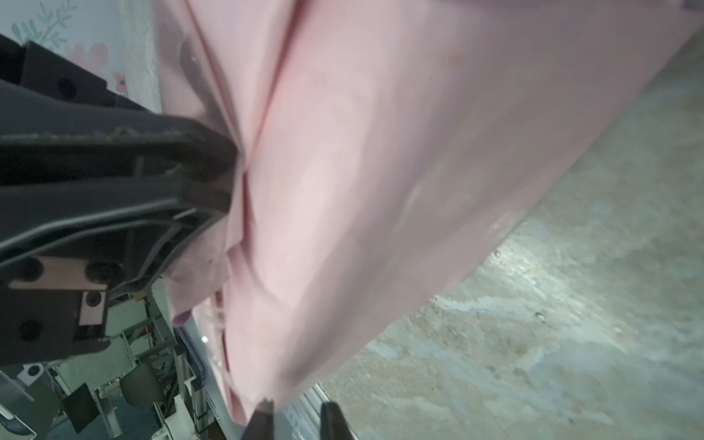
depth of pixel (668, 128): 12.8 cm.
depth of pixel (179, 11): 6.9 cm.
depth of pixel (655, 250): 13.9 cm.
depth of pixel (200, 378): 73.0 cm.
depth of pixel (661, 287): 14.1 cm.
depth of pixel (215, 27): 6.0 cm.
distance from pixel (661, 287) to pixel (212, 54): 17.1 cm.
